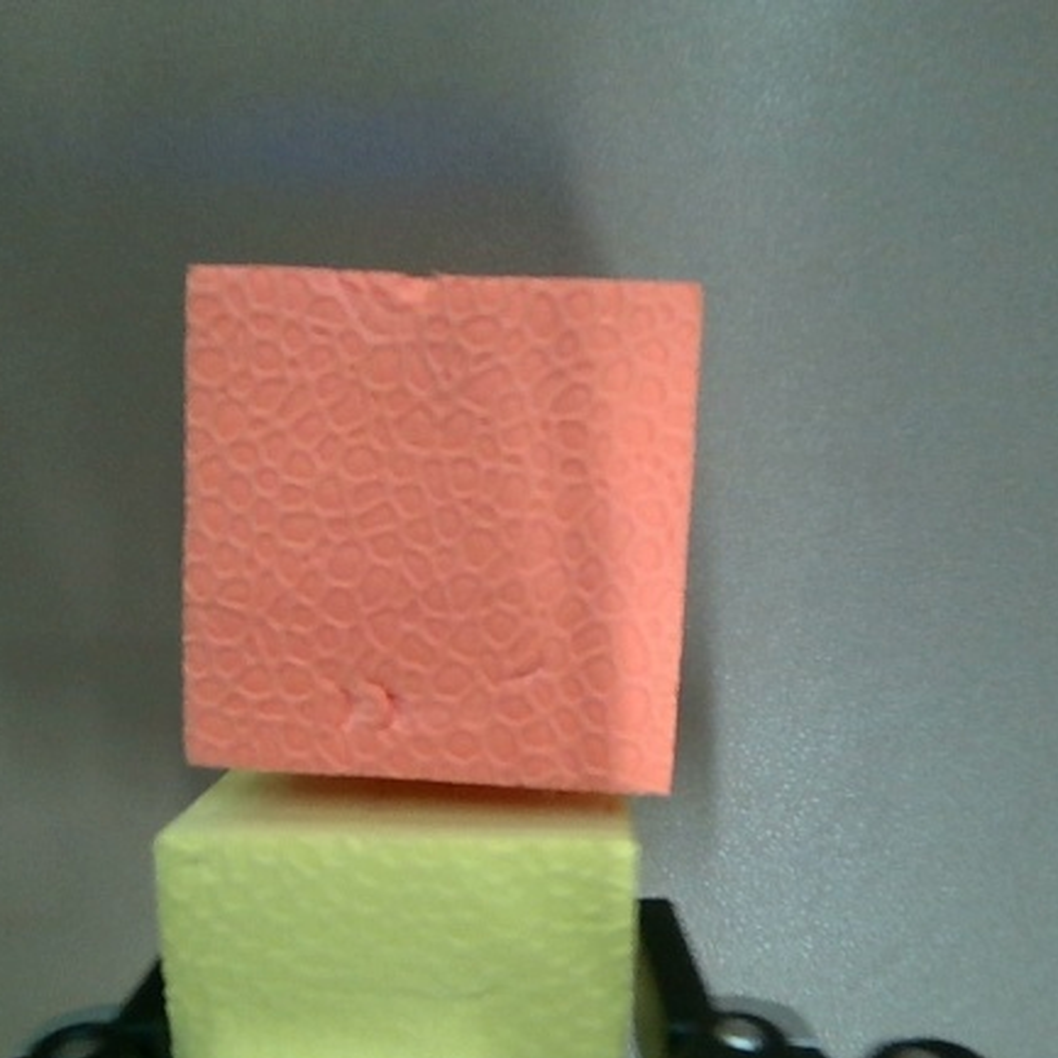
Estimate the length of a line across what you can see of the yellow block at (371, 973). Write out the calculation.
True span: about 5.7 cm
Endpoints: (164, 973), (634, 973)
Span in pixels = 634 - 164 = 470 px
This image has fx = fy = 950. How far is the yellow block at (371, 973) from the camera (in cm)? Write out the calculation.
Depth = focal length * true span / span in pixels = 950 * 5.7 / 470 = 11.5 cm
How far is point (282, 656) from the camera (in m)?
0.110
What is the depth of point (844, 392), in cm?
16.3
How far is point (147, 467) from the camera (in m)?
0.171
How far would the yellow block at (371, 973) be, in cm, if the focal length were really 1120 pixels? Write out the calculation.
Depth = focal length * true span / span in pixels = 1120 * 5.7 / 470 = 13.6 cm
